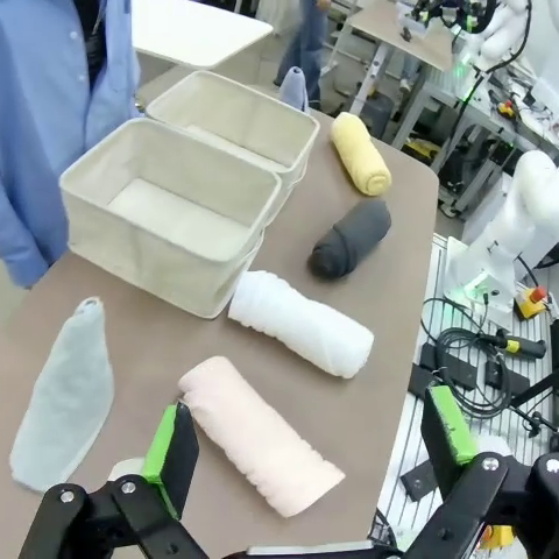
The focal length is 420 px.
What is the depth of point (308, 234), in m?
0.788
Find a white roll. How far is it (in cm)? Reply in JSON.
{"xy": [301, 325], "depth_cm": 58.1}
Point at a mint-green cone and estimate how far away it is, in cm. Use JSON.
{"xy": [65, 402], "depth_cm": 39.4}
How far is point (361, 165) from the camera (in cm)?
86.6
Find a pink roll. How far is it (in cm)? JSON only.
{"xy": [260, 445], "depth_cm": 46.8}
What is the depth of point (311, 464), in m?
0.470
